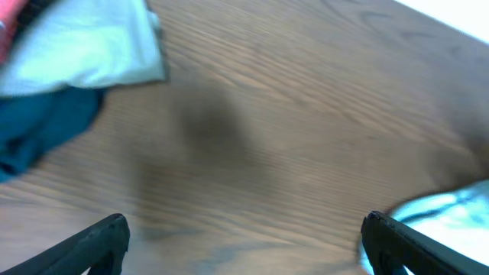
### Does the garment at pixel (94, 34) lie on the left-hand or right-hand side of the gripper?
left

### Does the fabric at pixel (43, 118) lie on the left-hand or right-hand side of the gripper?
left

### Tell me whether the jaws would still fall short of the fabric at pixel (43, 118) once pushed 23cm along their axis. Reply YES or NO.
NO

### How far must the end effector move forward until its tips are level with the garment at pixel (94, 34)?
around 15.6cm

